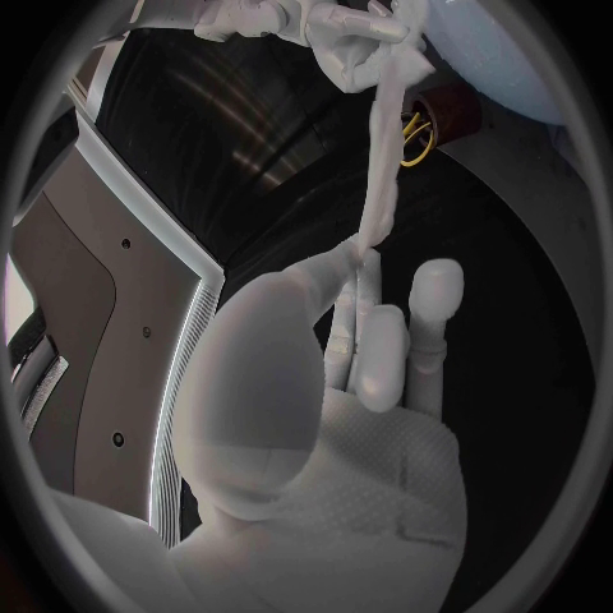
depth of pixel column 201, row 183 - 96.4 centimeters
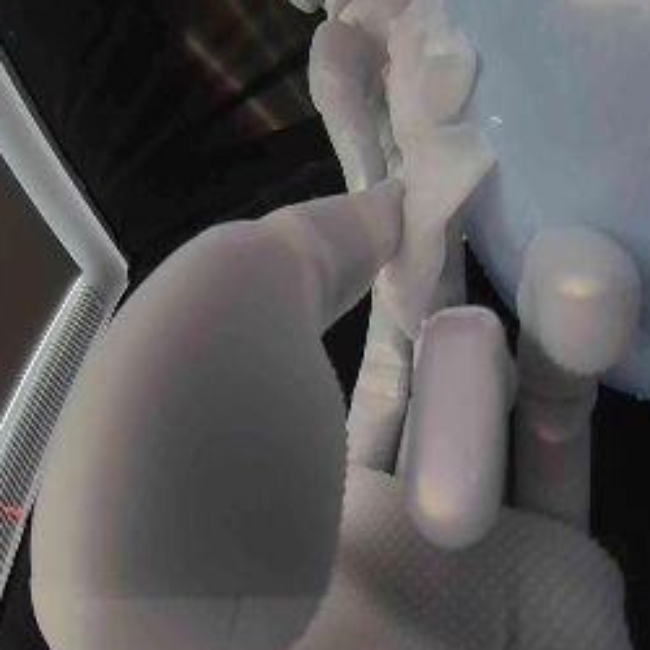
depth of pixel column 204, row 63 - 96.8 centimeters
